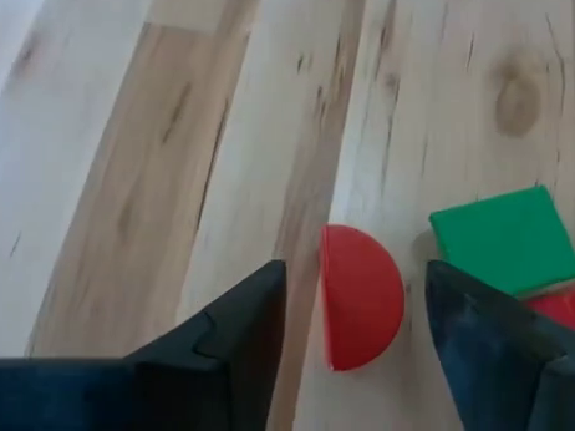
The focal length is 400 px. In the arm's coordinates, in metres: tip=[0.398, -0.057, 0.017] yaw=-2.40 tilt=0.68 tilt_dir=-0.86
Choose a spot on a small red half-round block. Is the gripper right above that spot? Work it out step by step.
Small red half-round block: pixel (361, 277)
Going straight down, the gripper lands at: (361, 281)
Gap right in the picture ≈ -0.001 m
Gap up in the picture ≈ -0.001 m
Picture right, in the arm's axes = (cos(yaw), sin(yaw)) = (cos(-2.40), sin(-2.40)) = (-0.737, -0.675)
Picture up, in the arm's axes = (-sin(yaw), cos(yaw)) = (0.675, -0.737)
Move = gap right · picture right + gap up · picture up = -0.001 · (-0.737, -0.675) + (-0.001) · (0.675, -0.737) = (0.000, 0.001) m
Target = tip + move = (0.398, -0.057) + (0.000, 0.001) = (0.398, -0.056) m
Length of the move = √(0.000² + 0.001²) = 0.001 m
Lined up (within 0.02 m)? 0.001 < 0.02, so yes
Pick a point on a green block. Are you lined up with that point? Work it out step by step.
Green block: pixel (502, 233)
Going straight down, the gripper lands at: (361, 281)
Gap right in the picture ≈ 0.043 m
Gap up in the picture ≈ 0.015 m
Picture right, in the arm's axes = (cos(yaw), sin(yaw)) = (cos(-2.40), sin(-2.40)) = (-0.737, -0.675)
Picture up, in the arm's axes = (-sin(yaw), cos(yaw)) = (0.675, -0.737)
Move = gap right · picture right + gap up · picture up = 0.043 · (-0.737, -0.675) + 0.015 · (0.675, -0.737) = (-0.022, -0.040) m
Target = tip + move = (0.398, -0.057) + (-0.022, -0.040) = (0.376, -0.097) m
Length of the move = √((-0.022)² + (-0.040)²) = 0.046 m
Lined up (within 0.02 m)? 0.046 ≥ 0.02, so no
